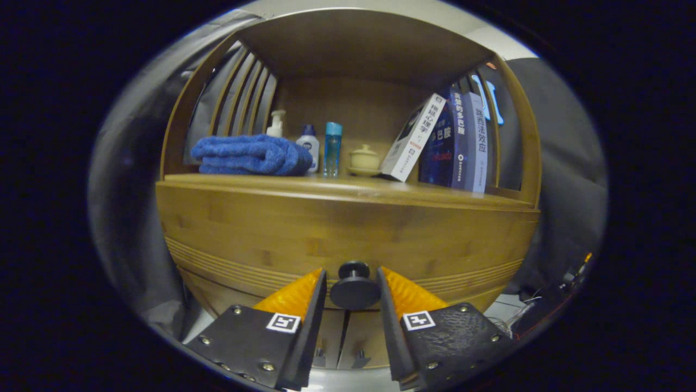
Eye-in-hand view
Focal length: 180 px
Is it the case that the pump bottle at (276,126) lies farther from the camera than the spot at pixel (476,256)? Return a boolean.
true

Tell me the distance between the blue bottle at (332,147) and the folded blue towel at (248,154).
244 mm

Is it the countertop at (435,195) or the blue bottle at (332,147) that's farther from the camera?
the blue bottle

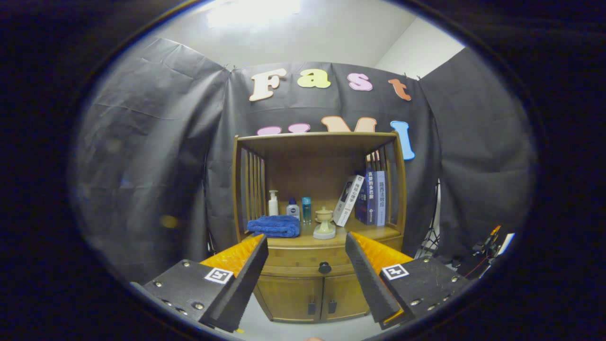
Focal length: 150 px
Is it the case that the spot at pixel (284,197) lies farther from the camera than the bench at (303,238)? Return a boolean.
true

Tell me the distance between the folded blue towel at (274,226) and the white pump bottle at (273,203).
234 mm

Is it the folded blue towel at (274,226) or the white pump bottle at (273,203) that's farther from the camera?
the white pump bottle

